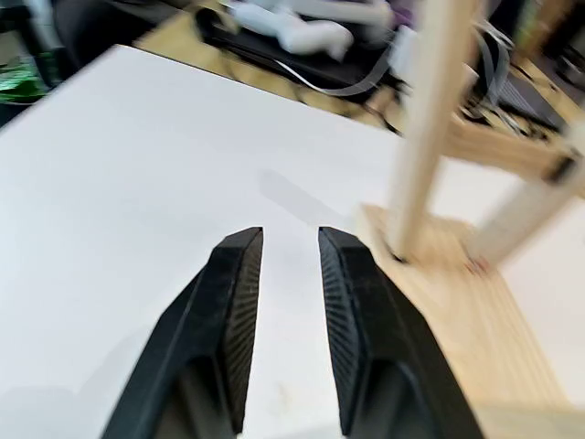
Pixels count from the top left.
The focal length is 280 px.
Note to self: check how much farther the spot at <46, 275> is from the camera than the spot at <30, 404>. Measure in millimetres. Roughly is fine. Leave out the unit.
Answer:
47
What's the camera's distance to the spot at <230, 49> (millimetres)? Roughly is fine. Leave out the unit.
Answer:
526
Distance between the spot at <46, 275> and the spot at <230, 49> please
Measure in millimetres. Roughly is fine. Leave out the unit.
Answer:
492
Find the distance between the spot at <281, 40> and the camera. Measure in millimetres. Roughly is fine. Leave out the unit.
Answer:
516
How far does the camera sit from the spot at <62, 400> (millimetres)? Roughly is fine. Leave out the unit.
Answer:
170
